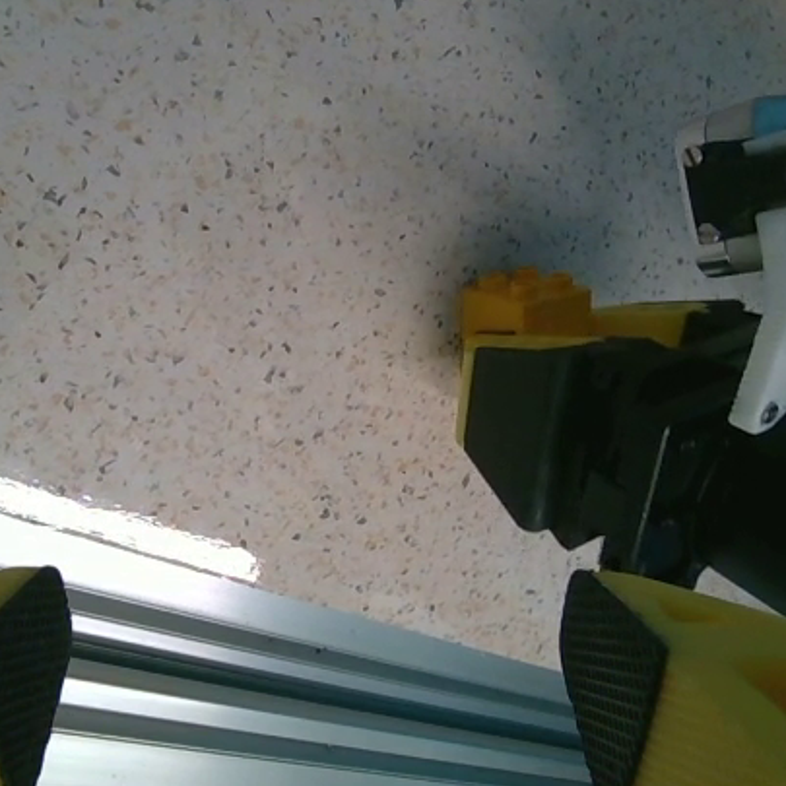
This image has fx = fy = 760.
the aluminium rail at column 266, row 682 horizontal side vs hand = left
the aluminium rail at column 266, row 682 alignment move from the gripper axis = left by 0.018m / down by 0.170m
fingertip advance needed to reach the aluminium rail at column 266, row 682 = 0.121m
